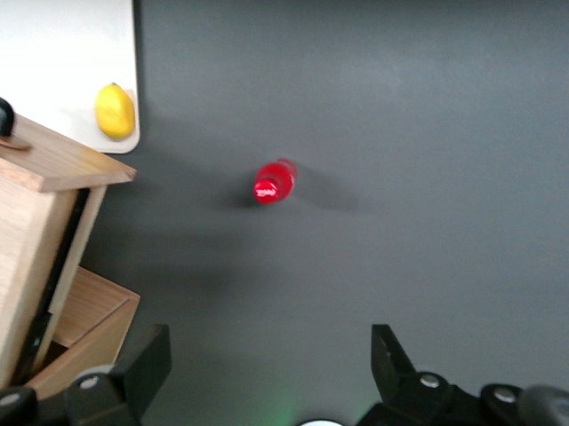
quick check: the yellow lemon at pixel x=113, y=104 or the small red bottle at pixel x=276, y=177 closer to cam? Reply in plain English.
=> The small red bottle is closer.
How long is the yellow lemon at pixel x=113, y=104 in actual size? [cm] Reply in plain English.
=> Probably 8.4 centimeters.
